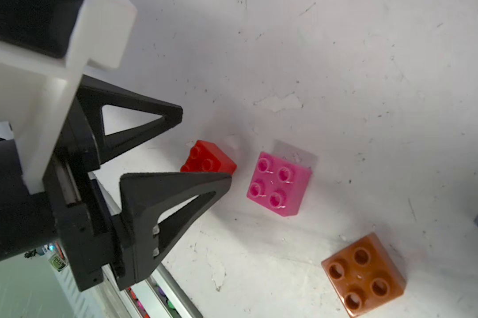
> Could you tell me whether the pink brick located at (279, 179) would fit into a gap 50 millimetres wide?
yes
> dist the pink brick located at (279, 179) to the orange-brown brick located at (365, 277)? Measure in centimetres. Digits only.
7.0
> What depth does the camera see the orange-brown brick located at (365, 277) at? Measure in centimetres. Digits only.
15.9
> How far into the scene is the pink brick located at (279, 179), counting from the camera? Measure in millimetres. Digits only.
186
